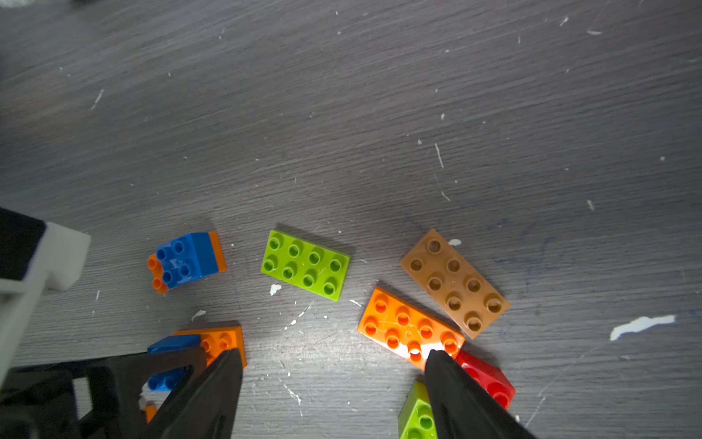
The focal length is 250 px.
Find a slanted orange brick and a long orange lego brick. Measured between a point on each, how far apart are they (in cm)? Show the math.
Slanted orange brick: pixel (393, 323), depth ≈ 16.6 cm
Long orange lego brick: pixel (454, 284), depth ≈ 15.6 cm
Offset in the image plane ≈ 4.6 cm
Depth offset = 16.6 - 15.6 = 1.0 cm
Distance = sqrt(offset in the image plane^2 + depth offset^2) = sqrt(4.6^2 + 1.0^2) = 4.7 cm
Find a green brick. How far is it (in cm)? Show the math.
Pixel: (301, 262)
Opposite edges: (265, 251), (344, 279)
Apparent span = sqrt((344 - 265)^2 + (279 - 251)^2) = 84 px
Real span ≈ 6.2 cm
Distance from the camera = focal length * real span / apparent span = 250 * 6.2 / 84 = 18.5 cm
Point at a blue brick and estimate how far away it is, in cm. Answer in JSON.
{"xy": [186, 258], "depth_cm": 17.9}
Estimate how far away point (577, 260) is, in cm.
14.9
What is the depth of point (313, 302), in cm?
18.8
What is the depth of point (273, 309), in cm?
19.5
